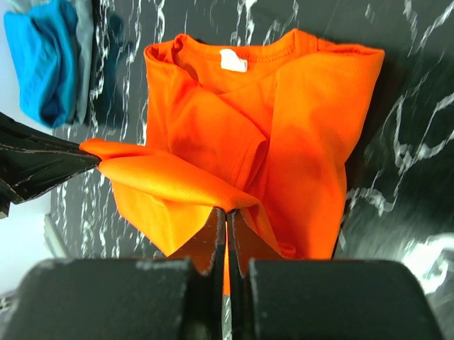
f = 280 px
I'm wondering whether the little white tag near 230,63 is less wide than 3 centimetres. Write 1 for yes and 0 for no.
1
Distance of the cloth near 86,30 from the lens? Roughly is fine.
43 centimetres
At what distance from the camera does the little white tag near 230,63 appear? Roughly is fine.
23 centimetres
